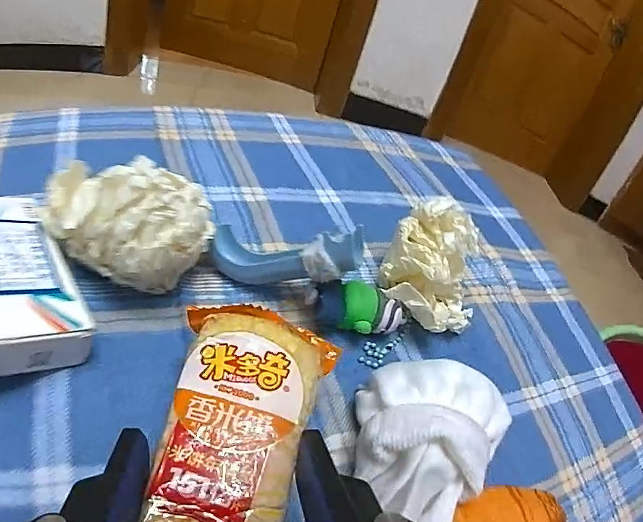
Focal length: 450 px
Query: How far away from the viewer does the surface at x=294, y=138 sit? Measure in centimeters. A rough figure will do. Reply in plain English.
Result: Close to 31 cm.
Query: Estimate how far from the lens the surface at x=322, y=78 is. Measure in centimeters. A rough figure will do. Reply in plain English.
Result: It's roughly 175 cm from the lens.
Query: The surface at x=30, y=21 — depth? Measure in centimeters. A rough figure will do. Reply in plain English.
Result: The surface at x=30, y=21 sits about 133 cm away.
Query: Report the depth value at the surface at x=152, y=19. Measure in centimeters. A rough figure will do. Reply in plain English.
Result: The camera is 187 cm from the surface at x=152, y=19.
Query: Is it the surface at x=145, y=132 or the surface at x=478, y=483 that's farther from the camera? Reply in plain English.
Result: The surface at x=145, y=132 is farther.
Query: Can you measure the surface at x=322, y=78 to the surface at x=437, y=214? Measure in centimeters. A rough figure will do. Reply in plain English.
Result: roughly 172 cm
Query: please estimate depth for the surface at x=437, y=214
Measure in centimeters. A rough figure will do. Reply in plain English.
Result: I'd estimate 20 cm.
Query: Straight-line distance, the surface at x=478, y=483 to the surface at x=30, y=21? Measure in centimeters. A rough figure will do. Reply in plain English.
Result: Around 199 cm, point to point.
